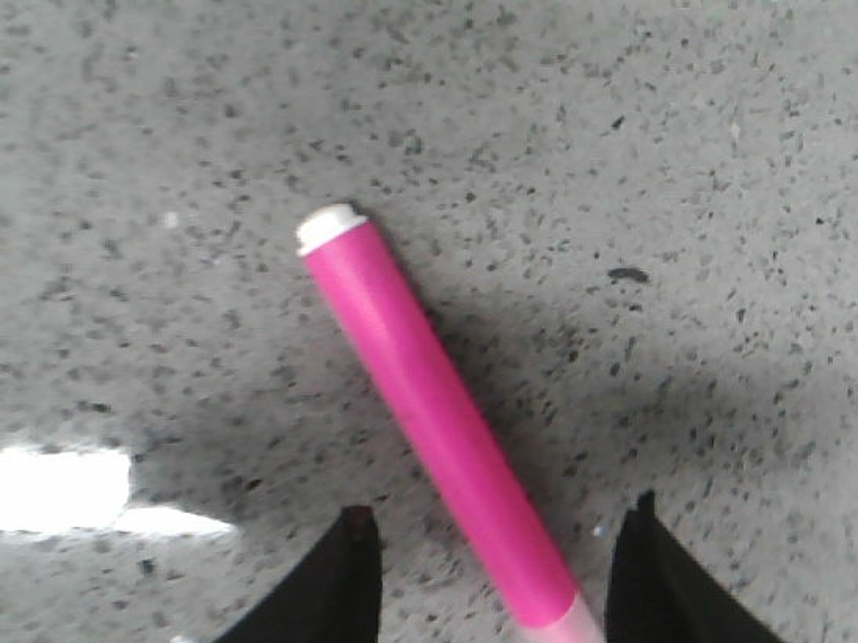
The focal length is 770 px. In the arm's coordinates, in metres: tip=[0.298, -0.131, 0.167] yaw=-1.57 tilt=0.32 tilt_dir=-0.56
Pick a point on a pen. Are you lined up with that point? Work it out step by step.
Pen: pixel (424, 408)
Spot straight below the gripper: (458, 485)
Error right in the image ≈ -0.007 m
Error up in the image ≈ 0.016 m
Image right, in the arm's axes = (cos(yaw), sin(yaw)) = (cos(-1.57), sin(-1.57)) = (0.001, -1.000)
Image up, in the arm's axes = (-sin(yaw), cos(yaw)) = (1.000, 0.001)
Move = error right × image right + error up × image up = -0.007 × (0.001, -1.000) + 0.016 × (1.000, 0.001) = (0.016, 0.007) m
New position = tip + move = (0.298, -0.131) + (0.016, 0.007) = (0.314, -0.124) m
Length of the move = √(0.016² + 0.007²) = 0.017 m
Lined up (within 0.02 m)? 0.017 < 0.02, so yes
